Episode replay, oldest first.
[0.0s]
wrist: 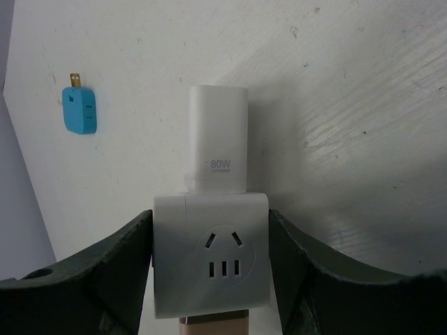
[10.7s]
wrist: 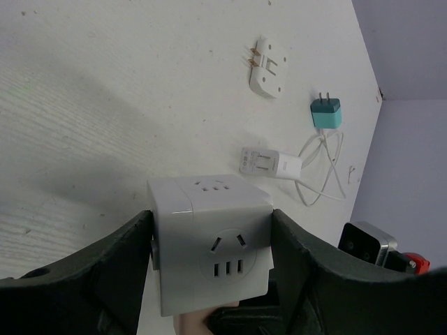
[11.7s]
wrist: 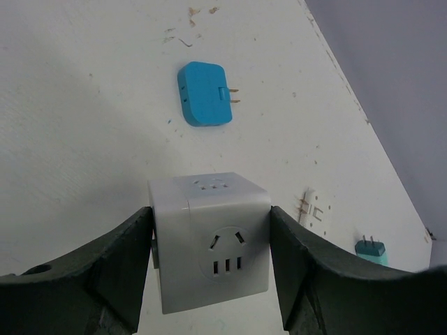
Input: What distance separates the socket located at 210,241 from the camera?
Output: I'd estimate 12.9 cm.
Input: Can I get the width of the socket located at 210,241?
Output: Roughly 5.6 cm.
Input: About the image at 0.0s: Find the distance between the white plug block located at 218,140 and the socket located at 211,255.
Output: approx 5.7 cm
